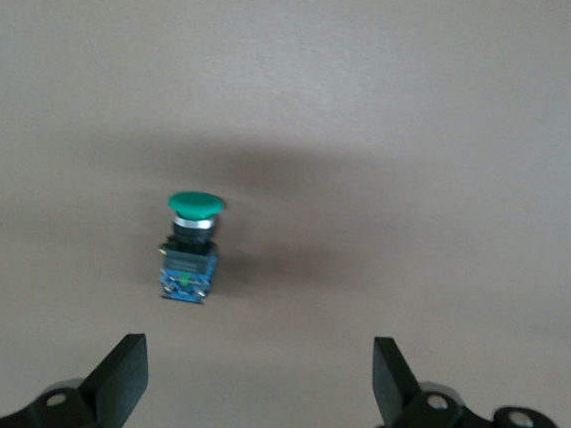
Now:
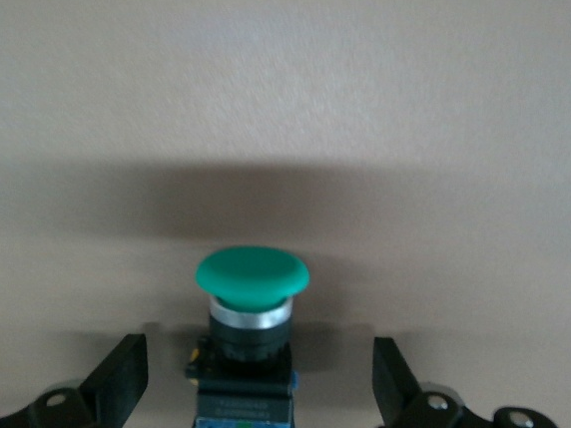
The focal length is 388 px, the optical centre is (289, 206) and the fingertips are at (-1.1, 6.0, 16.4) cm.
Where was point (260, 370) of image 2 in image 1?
[195, 248]
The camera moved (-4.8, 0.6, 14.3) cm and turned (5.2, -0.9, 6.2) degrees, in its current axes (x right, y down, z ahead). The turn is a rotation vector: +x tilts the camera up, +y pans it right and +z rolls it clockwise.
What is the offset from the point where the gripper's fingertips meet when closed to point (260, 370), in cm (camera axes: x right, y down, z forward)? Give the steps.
Same point in image 1: (195, 248)
Lens distortion: small
With the camera's turn undone = (195, 248) rotated by (-5.2, 0.9, -6.2) degrees = (207, 294)
Parallax in y = 294 - 370 = -76 px
Pixels from centre = 294 - 206 = 88 px
Depth = (focal length * move down - pixels from centre * move ahead) / parallax = (388 * 0.6 - 88 * 14.3) / (-76) = (232.8 - 1258.4) / (-76) = -1025.6 / (-76) = 13.5 cm
Right of the camera = (x - centre x) * depth / focal length = (260 - 289) * 13.5 / 388 = -1.0 cm
Down from the camera = (y - centre y) * depth / focal length = (370 - 206) * 13.5 / 388 = 5.7 cm
Offset = (right, down, depth) - fingertips = (-1.0, 5.7, 13.5) - (-1.1, 6.0, 16.4) = (0.1, -0.3, -2.9) cm
Between the fingers? maybe
